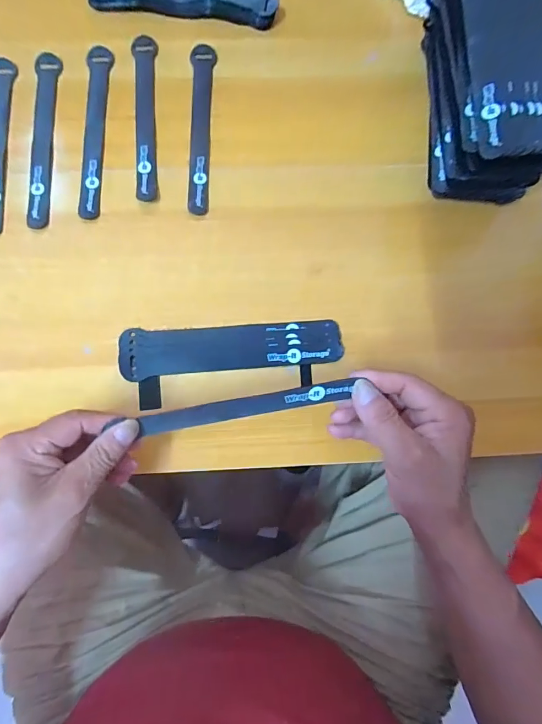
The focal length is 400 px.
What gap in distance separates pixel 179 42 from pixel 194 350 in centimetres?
34.1

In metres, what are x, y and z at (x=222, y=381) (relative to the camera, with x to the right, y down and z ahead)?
(-0.045, 0.019, 0.366)

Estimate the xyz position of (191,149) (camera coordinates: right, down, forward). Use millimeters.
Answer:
(-82, -216, 417)

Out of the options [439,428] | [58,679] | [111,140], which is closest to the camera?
[439,428]

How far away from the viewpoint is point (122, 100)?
0.424m

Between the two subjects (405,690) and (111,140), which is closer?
(405,690)

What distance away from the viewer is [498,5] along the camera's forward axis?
36.9cm

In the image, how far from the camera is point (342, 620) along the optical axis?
38.4 cm

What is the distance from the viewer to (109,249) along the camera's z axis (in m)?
0.386

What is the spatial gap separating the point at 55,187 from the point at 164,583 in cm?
42.2

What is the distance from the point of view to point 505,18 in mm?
368

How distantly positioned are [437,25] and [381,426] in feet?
1.323

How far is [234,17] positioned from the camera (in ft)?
1.503

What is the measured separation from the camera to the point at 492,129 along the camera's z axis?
345 mm

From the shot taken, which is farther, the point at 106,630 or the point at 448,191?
the point at 448,191

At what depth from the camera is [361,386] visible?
299 mm

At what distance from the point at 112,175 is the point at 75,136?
59 mm

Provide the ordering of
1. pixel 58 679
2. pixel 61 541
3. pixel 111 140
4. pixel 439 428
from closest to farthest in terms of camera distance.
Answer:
1. pixel 61 541
2. pixel 439 428
3. pixel 58 679
4. pixel 111 140

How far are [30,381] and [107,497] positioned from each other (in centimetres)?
15.2

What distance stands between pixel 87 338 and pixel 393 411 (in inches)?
10.62

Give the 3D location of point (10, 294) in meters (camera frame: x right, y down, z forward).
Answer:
(-0.241, -0.062, 0.356)

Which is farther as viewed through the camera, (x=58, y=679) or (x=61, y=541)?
(x=58, y=679)

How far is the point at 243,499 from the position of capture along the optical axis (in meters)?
0.814
